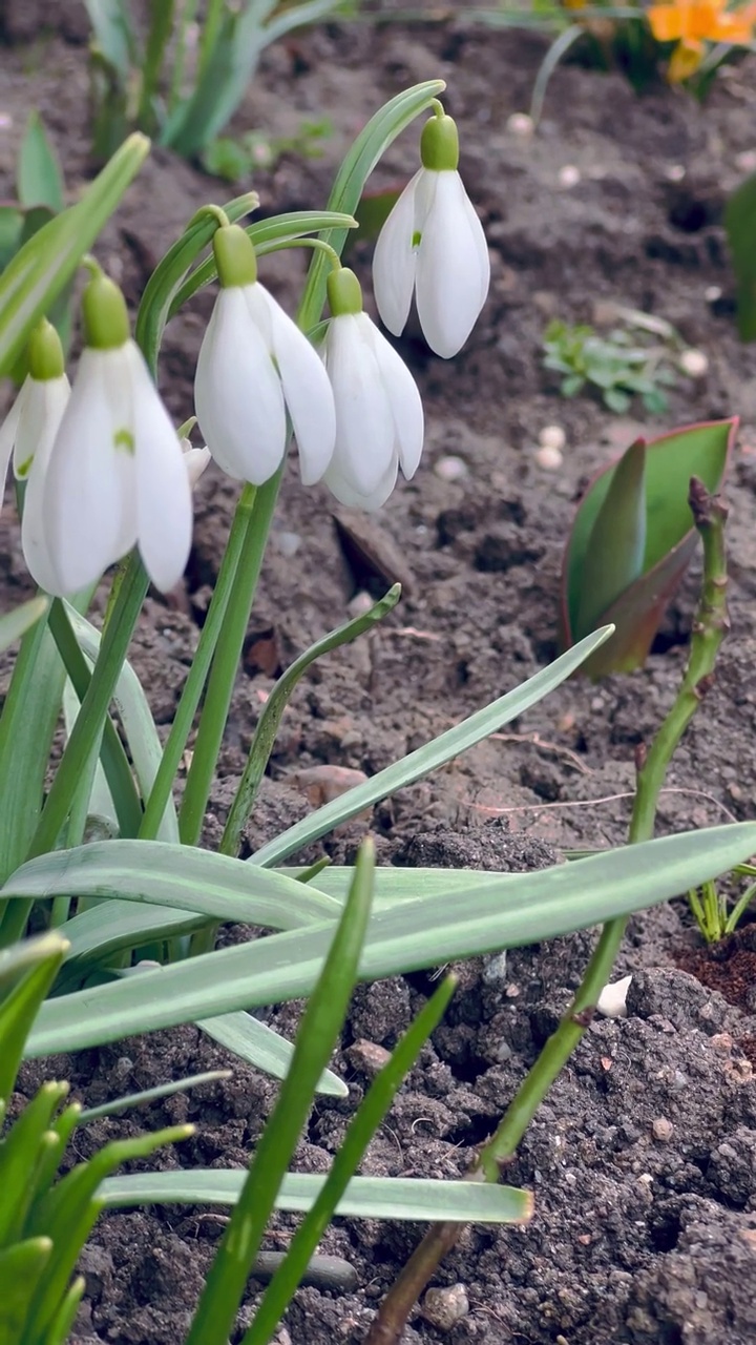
Does the green sprout at (616, 360) surpass 1 centimeter in width?
A: Yes B: No
Answer: A
What's the camera's distance to the green sprout at (616, 360)?
A: 15.7 centimeters B: 46.2 centimeters C: 26.9 centimeters
Answer: B
Along whichever side is longest, how long is the small green seedling at (636, 541)?
A: 7.9 centimeters B: 12.9 centimeters C: 4.8 centimeters D: 21.2 centimeters
Answer: C
What length does the white petal at (90, 474) have?
A: 0.3 centimeters B: 1.2 centimeters C: 2.5 centimeters D: 0.6 centimeters
Answer: C
Tell me how wide the green flower stem at (228, 658) is.
Answer: 0.3 centimeters.
Tell me how wide the drooping snowdrop bloom at (110, 464) is.
A: 3.3 centimeters B: 7.0 centimeters C: 14.6 centimeters D: 1.6 centimeters
Answer: D
Compute the depth of the slender green leaf at (309, 1187) in camera coordinates.
A: 23.5 centimeters B: 43.7 centimeters C: 81.2 centimeters
Answer: A
